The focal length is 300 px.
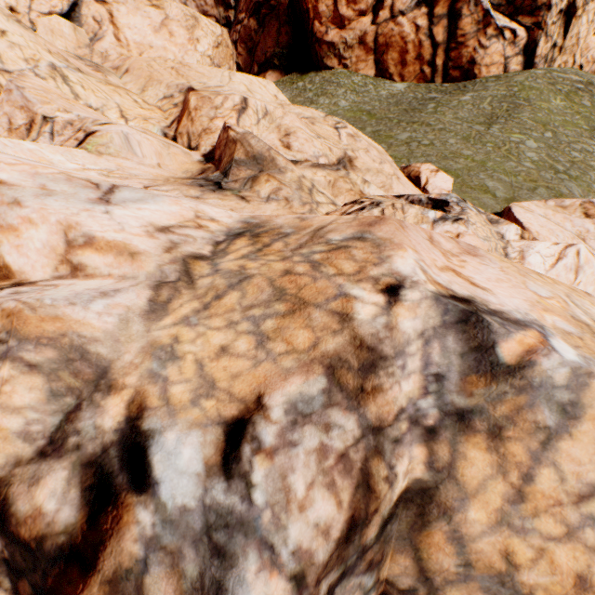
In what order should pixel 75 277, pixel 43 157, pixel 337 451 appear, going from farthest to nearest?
pixel 43 157 → pixel 75 277 → pixel 337 451

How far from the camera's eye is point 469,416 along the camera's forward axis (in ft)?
9.32

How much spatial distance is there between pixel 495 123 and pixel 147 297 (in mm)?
29988

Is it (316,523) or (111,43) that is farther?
(111,43)

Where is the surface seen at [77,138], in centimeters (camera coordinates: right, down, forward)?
(-813, -586, 1100)

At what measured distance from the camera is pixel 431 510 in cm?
283

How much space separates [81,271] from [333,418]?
10.9ft

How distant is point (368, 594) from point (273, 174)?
10.8 metres

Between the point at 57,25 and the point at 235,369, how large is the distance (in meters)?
35.0

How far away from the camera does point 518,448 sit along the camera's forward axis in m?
2.77

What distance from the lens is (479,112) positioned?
2517cm

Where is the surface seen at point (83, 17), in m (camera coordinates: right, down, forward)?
(-17.54, -22.94, 24.34)

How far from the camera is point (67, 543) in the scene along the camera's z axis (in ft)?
6.64

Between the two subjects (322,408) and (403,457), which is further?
(403,457)

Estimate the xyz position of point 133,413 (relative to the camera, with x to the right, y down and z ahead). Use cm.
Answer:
(-140, 99, 254)

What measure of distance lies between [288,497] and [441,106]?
33.8 m

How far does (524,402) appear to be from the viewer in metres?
2.78

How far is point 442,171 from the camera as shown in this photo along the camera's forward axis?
60.6 feet

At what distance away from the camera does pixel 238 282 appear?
3.40 meters

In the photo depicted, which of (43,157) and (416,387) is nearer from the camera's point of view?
(416,387)

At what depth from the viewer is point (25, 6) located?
2248 centimetres

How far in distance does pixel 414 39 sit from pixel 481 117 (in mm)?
13800

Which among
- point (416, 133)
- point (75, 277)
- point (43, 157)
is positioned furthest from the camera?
point (416, 133)
